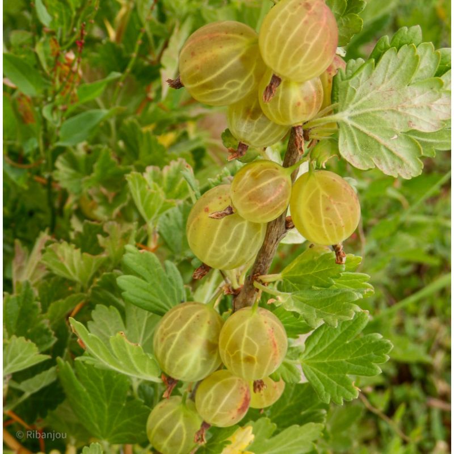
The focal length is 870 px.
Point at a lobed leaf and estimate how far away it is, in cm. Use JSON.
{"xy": [342, 358], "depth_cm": 22.0}
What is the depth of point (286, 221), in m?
0.206
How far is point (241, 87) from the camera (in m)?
0.187
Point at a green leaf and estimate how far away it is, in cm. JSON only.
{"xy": [321, 287], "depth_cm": 20.7}
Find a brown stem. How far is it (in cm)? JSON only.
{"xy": [269, 240], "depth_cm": 20.6}
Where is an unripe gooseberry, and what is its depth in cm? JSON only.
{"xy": [221, 62], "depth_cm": 18.4}
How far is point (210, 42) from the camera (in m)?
0.185
